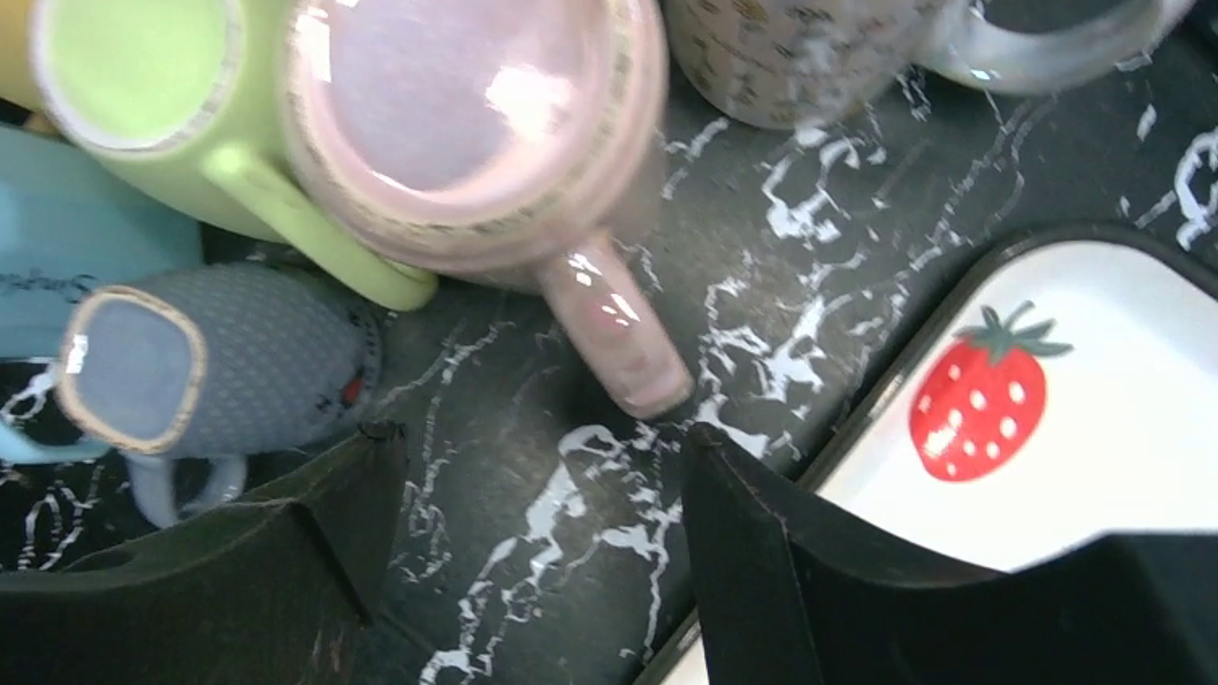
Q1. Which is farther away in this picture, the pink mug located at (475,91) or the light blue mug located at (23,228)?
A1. the light blue mug

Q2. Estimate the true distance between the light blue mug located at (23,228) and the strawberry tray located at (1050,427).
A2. 12.9 inches

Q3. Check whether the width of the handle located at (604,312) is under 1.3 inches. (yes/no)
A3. yes

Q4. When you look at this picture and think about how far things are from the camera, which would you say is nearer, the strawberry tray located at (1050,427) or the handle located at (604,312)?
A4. the handle

